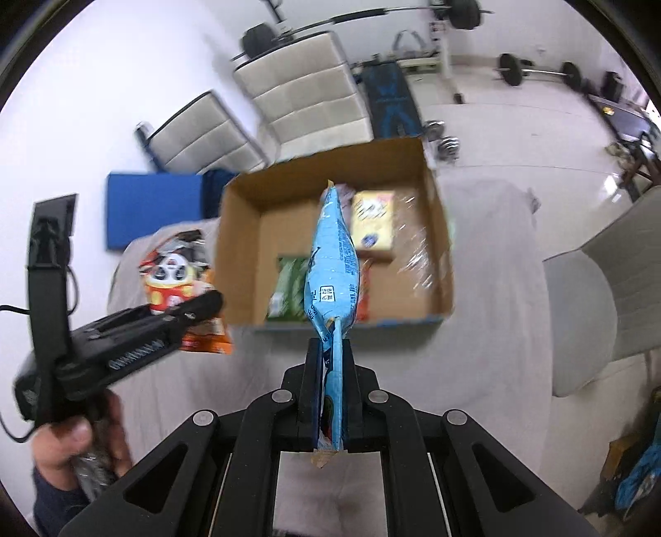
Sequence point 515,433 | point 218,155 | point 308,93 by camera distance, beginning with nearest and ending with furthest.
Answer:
point 515,433, point 308,93, point 218,155

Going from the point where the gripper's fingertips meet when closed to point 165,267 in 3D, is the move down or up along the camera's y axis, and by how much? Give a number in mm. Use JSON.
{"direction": "up", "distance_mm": 48}

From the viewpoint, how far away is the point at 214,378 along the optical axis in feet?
1.448

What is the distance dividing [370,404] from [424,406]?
30.8 centimetres

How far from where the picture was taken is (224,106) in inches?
29.74

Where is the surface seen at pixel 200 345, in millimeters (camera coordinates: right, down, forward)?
(-112, 58, 199)

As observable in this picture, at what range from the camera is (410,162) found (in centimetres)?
35.7

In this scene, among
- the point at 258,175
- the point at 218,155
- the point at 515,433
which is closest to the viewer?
the point at 515,433

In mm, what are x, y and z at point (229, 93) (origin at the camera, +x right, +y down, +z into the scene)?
(-676, -1270, 1308)

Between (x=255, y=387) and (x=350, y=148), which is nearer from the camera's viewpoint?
(x=350, y=148)

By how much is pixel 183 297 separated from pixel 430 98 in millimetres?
1852

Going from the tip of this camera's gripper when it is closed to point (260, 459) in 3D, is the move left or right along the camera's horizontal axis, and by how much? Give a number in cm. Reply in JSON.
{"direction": "left", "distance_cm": 1.8}

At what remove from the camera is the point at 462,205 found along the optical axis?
1.209 feet

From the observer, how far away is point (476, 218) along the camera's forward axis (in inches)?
14.03

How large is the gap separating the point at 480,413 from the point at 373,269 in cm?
27.9

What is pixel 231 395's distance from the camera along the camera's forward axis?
420mm

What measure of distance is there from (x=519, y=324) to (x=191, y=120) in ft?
3.830

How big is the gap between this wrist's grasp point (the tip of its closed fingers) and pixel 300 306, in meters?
0.263

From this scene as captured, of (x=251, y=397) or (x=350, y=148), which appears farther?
(x=251, y=397)

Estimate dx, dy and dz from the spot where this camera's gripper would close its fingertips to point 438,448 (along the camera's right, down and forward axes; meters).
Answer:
(0.032, 0.014, -0.070)

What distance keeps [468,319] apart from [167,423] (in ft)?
2.215

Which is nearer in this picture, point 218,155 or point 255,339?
point 255,339

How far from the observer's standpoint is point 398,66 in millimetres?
1216

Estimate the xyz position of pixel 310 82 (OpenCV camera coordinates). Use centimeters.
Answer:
(-6.5, -72.9, 73.8)

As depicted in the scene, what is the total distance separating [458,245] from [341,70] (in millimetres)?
781

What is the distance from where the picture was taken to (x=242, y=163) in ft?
3.254

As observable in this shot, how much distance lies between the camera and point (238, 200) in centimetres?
44.9
